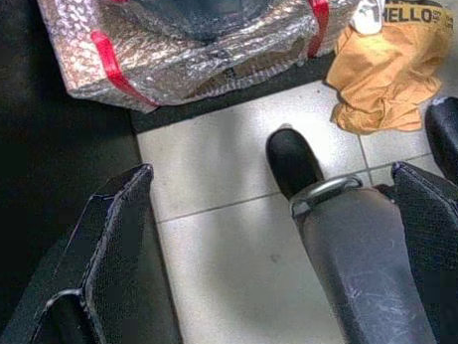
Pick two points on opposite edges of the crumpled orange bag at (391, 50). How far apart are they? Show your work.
Real span ≈ 20.0 cm
Edge pixels: (370, 132), (405, 0)
Span in pixels = √((405 - 370)² + (132 - 0)²) = 137 px
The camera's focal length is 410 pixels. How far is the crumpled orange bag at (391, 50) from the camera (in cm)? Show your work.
Depth = focal length × real span / span in pixels = 410 × 20.0 / 137 = 59.9 cm
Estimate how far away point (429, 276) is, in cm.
9.2
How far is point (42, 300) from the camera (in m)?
0.067
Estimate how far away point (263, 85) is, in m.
0.653
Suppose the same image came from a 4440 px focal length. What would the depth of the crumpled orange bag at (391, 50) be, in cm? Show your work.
Depth = focal length × real span / span in pixels = 4440 × 20.0 / 137 = 648.2 cm
